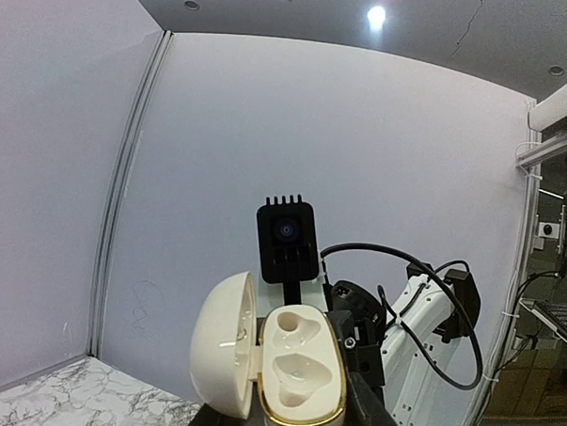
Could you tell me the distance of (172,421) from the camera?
532 millimetres

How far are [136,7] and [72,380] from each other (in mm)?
926

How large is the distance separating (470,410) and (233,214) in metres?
0.755

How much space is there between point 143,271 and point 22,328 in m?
0.344

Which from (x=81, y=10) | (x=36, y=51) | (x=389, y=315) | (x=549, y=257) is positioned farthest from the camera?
(x=549, y=257)

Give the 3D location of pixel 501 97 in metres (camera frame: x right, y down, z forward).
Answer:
(0.553, -0.299, 0.641)

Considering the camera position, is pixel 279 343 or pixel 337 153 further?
pixel 337 153

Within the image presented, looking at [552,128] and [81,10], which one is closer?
[552,128]

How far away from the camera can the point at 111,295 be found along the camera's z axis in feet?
2.486

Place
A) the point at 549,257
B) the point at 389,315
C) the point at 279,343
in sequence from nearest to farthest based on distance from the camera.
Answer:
the point at 279,343 → the point at 389,315 → the point at 549,257

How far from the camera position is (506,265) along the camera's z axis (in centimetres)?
60.8

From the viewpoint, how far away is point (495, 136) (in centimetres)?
63.7

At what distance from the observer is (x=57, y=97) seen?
0.517 metres

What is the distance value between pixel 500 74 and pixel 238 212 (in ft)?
7.984

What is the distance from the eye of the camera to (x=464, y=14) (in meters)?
1.643

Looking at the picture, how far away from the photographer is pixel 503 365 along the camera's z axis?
0.555 meters

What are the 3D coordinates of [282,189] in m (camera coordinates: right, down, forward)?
(-0.002, -0.052, 0.708)

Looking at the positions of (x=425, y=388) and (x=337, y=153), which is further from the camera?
(x=337, y=153)

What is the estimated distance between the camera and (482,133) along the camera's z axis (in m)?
0.644

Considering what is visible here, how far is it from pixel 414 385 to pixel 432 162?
474mm

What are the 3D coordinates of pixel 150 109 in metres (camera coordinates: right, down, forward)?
(-0.364, -0.285, 0.791)

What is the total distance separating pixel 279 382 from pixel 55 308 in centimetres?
77.6

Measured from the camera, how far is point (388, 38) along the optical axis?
6.641 feet
